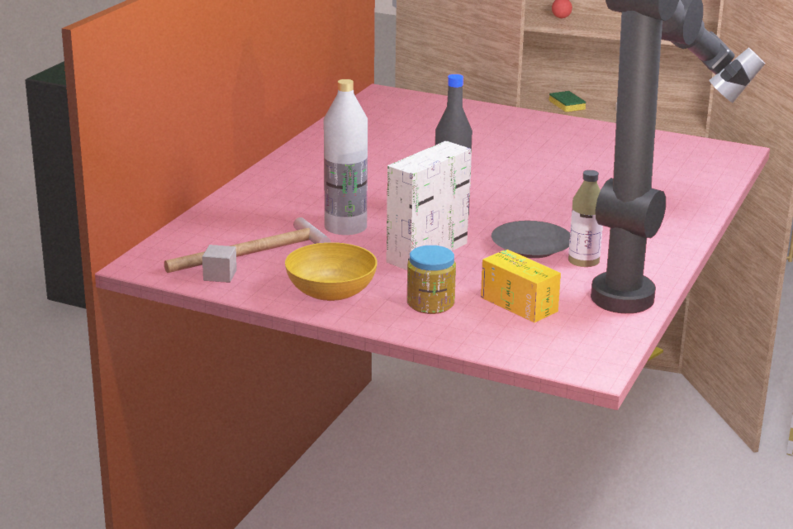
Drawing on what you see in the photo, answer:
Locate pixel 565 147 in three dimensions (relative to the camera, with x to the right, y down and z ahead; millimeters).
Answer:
(396, -274, 3405)

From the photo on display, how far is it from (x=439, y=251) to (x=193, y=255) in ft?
1.61

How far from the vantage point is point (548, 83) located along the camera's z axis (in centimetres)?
417.6

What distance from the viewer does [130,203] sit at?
284.1cm

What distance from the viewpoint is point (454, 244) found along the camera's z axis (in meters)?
2.89

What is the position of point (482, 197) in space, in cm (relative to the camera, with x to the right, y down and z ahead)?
(18.6, -14.5, 313.3)

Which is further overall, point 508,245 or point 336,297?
point 508,245

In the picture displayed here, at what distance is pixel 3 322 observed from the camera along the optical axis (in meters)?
4.48

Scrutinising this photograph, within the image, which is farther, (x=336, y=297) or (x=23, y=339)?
(x=23, y=339)

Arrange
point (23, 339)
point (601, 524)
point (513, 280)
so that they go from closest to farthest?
point (513, 280) < point (601, 524) < point (23, 339)

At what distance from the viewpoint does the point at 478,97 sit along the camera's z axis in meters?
3.92

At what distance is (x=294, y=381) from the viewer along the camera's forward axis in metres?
3.71

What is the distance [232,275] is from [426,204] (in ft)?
1.29

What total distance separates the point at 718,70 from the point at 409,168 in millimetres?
638

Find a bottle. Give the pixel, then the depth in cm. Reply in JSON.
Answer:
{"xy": [345, 164], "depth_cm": 288.0}

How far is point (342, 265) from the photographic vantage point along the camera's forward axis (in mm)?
2768

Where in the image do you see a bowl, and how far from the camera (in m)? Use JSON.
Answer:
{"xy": [330, 269], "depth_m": 2.767}

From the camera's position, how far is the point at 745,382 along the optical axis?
3885 millimetres

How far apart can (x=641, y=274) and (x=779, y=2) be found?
1173mm
